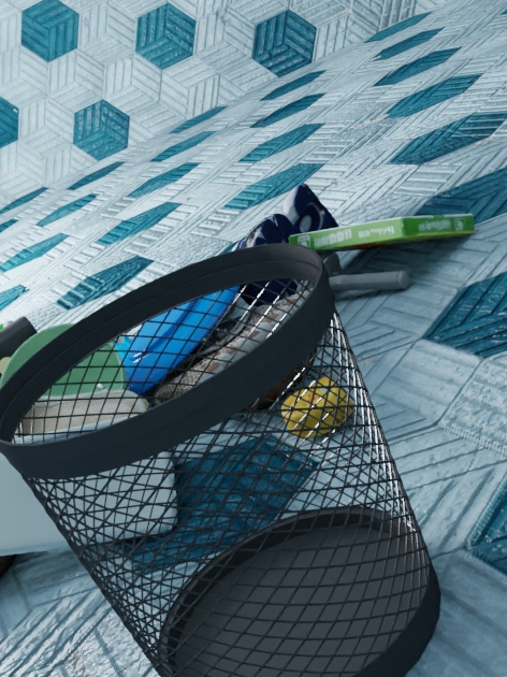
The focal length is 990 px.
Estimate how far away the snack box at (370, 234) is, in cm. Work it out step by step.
Opposite edges: (292, 243), (473, 219)
Actual span parallel to the image plane ≈ 21.2 cm
Span in the image = √((473 − 292)² + (243 − 219)²) = 183 px
Depth = focal length × actual span / span in the image = 990 × 21.2 / 183 = 114.7 cm
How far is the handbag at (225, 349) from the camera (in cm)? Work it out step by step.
Opposite edges: (153, 401), (308, 292)
Actual span parallel to the image plane ≈ 20.3 cm
Span in the image = √((308 − 153)² + (401 − 292)²) = 189 px
Depth = focal length × actual span / span in the image = 990 × 20.3 / 189 = 106.3 cm
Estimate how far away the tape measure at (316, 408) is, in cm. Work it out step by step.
Opposite edges: (286, 428), (347, 393)
Actual span parallel to the image plane ≈ 6.3 cm
Span in the image = √((347 − 286)² + (428 − 393)²) = 70 px
Depth = focal length × actual span / span in the image = 990 × 6.3 / 70 = 89.1 cm
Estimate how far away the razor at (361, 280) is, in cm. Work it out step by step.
Opposite edges: (322, 260), (411, 283)
Actual span parallel to the image plane ≈ 10.2 cm
Span in the image = √((411 − 322)² + (283 − 260)²) = 92 px
Depth = focal length × actual span / span in the image = 990 × 10.2 / 92 = 109.8 cm
